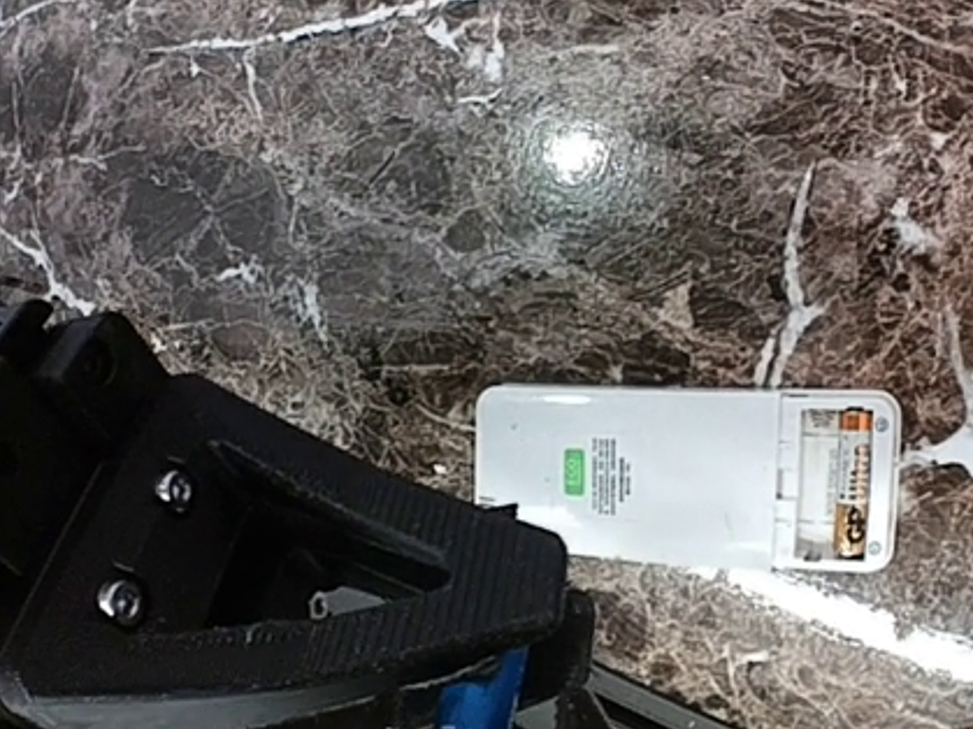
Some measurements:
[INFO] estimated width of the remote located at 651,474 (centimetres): 5
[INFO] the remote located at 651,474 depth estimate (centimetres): 24
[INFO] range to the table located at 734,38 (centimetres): 24
